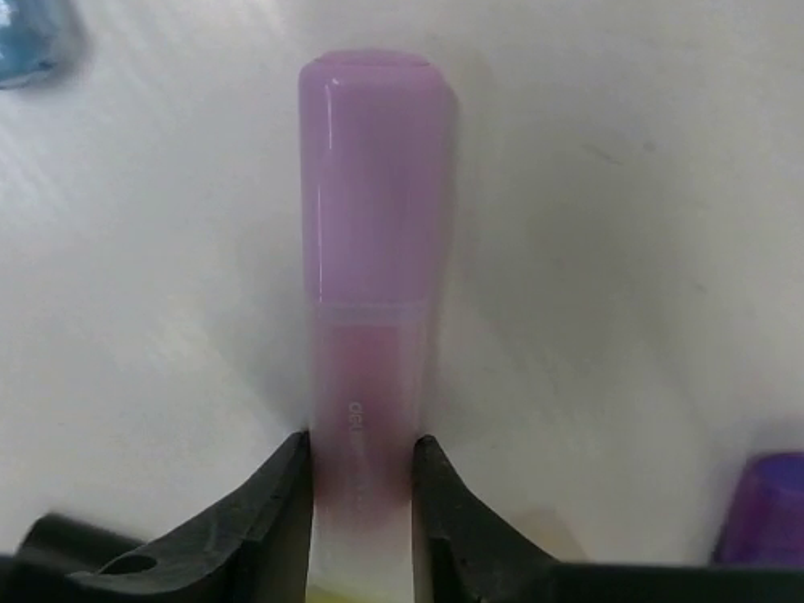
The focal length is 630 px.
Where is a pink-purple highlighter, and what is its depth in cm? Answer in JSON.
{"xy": [378, 106], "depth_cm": 10.4}
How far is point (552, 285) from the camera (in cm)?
12.9
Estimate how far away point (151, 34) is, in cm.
10.5
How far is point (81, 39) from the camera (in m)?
0.10
